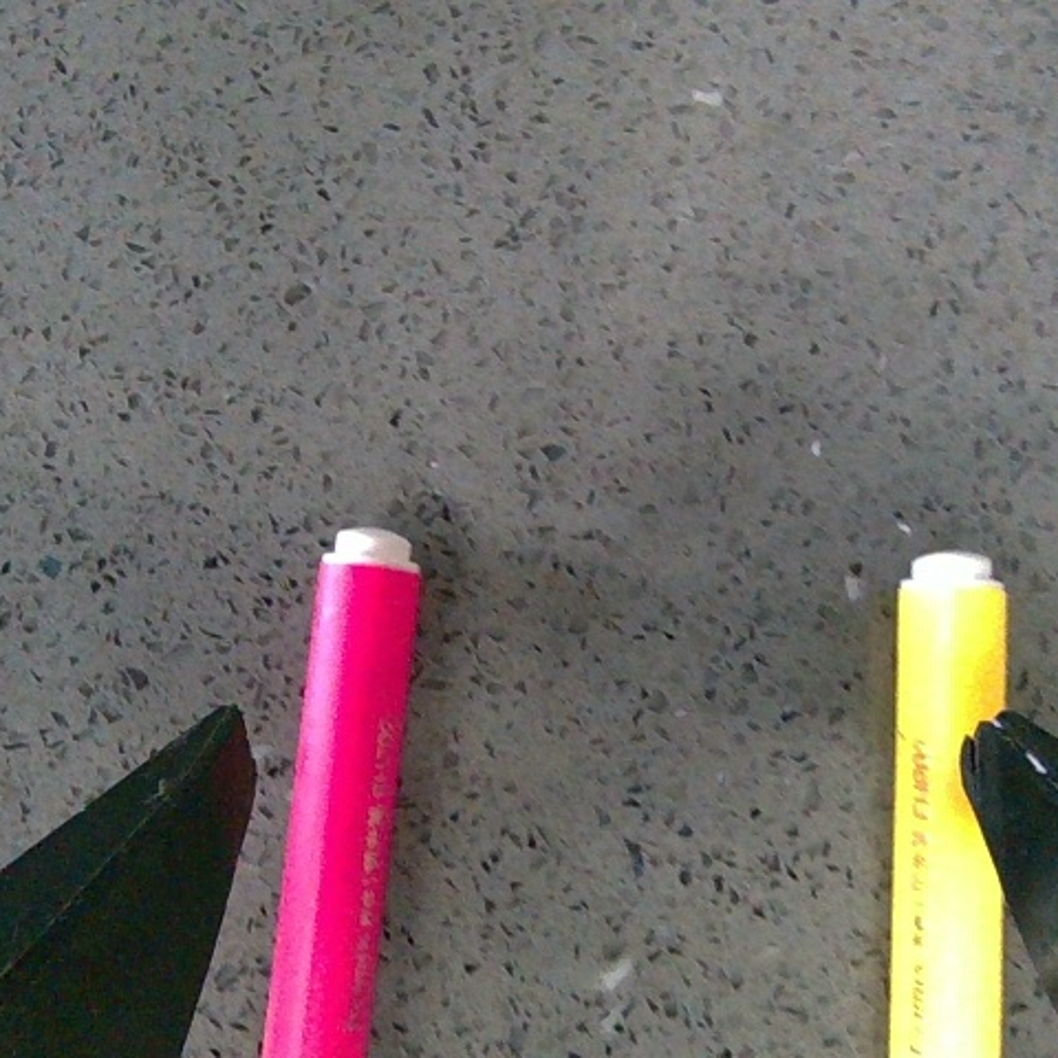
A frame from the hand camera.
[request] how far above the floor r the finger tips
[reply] roughly 35 mm
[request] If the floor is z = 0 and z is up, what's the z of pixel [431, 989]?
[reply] roughly 0 mm
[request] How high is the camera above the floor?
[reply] roughly 138 mm
